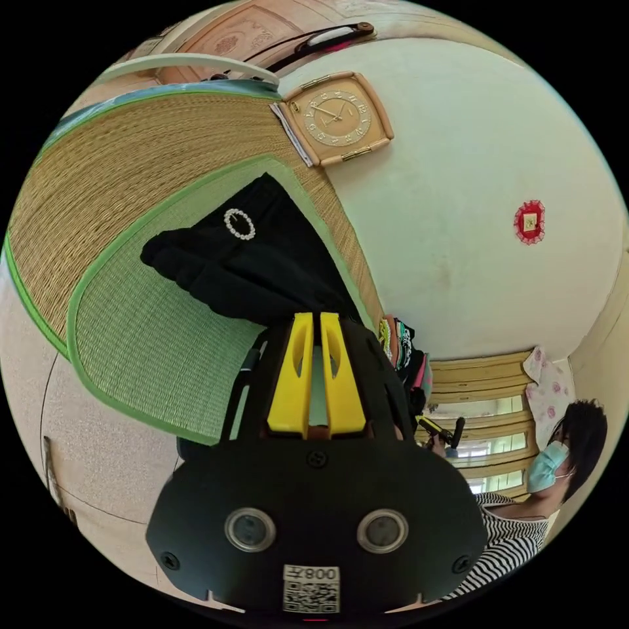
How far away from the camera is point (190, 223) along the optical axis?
0.938ft

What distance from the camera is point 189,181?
0.270 metres

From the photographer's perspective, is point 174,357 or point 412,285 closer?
point 174,357

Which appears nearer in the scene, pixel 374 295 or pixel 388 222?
pixel 388 222

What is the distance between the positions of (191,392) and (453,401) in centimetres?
250.6

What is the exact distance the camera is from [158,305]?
0.233 meters

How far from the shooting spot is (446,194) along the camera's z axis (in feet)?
2.417

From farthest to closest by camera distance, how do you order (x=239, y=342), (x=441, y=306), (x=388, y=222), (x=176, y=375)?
(x=441, y=306), (x=388, y=222), (x=239, y=342), (x=176, y=375)

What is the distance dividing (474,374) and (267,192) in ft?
8.733

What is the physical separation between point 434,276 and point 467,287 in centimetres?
32.0

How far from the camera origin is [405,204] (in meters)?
0.886

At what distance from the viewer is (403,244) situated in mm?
1114

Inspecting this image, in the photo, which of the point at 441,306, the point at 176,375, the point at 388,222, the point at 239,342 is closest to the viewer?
the point at 176,375

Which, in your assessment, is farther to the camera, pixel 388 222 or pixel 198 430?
pixel 388 222

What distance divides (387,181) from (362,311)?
0.804 metres

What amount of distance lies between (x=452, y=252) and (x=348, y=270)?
0.767 m

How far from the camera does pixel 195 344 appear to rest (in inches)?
11.41

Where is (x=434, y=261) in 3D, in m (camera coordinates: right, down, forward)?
(0.829, -0.418, 1.125)

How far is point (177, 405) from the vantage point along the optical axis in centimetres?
24.1

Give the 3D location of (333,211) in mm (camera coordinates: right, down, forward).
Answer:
(81, -597, 905)

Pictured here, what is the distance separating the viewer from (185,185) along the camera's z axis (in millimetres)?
263

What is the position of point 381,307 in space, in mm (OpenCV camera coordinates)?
(568, -115, 1628)

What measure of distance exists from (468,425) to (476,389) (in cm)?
44.3
